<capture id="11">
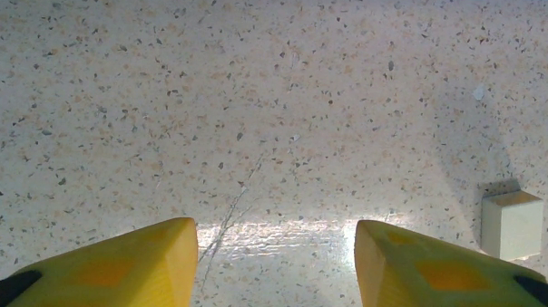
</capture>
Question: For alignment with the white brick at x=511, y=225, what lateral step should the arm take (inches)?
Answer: Right: 5.8 inches.

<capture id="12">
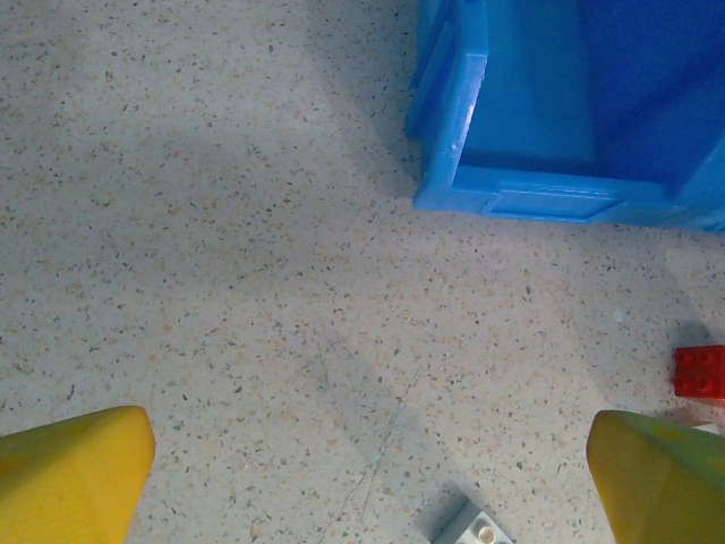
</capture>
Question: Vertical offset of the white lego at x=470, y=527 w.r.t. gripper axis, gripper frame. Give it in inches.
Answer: Down: 5.8 inches.

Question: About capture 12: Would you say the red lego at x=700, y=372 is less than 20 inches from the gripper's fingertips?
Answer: Yes.

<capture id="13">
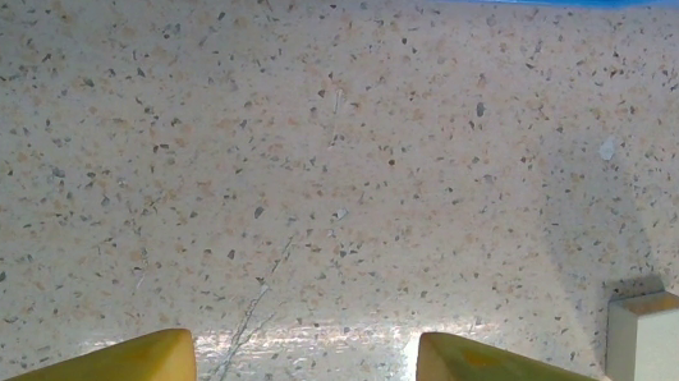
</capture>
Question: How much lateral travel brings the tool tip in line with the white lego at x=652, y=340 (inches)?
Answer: Right: 5.9 inches.

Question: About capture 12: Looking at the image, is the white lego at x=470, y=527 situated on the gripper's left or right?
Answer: Right.

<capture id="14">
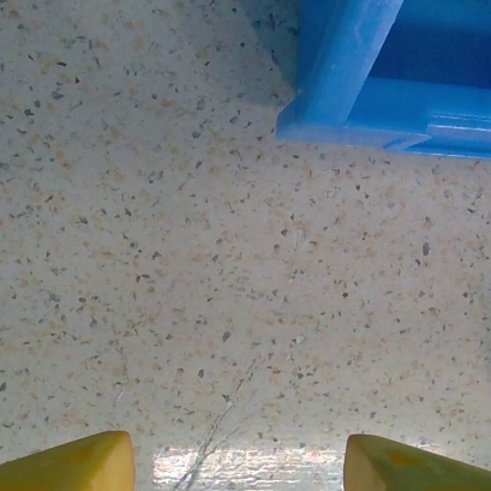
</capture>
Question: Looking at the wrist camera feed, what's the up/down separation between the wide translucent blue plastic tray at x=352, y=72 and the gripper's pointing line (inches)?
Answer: Up: 2.7 inches.

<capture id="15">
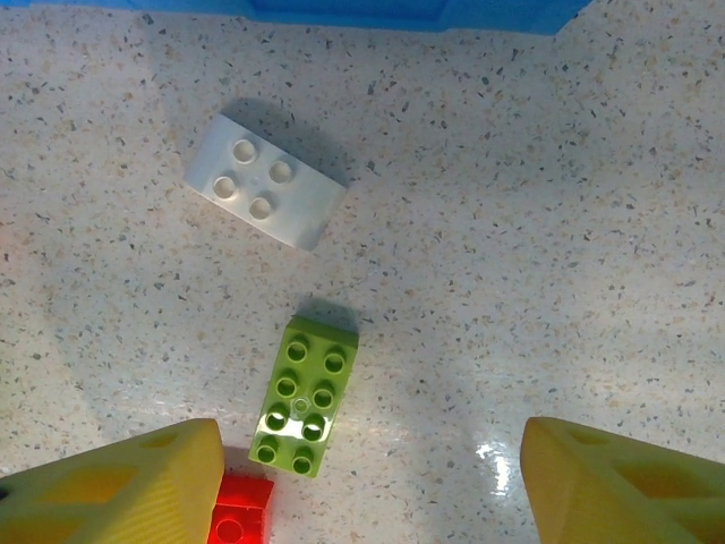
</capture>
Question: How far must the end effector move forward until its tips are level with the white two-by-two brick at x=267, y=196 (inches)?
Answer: 4.0 inches.

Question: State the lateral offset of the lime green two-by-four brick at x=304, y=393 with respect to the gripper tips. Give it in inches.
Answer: Left: 1.1 inches.

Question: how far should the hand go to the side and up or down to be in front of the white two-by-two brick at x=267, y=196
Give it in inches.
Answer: Left: 1.6 inches / up: 0.9 inches.

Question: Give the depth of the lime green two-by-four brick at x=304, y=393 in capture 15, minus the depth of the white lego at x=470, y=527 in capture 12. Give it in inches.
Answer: -1.5 inches.

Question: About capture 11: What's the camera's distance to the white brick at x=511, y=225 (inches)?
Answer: 8.6 inches.

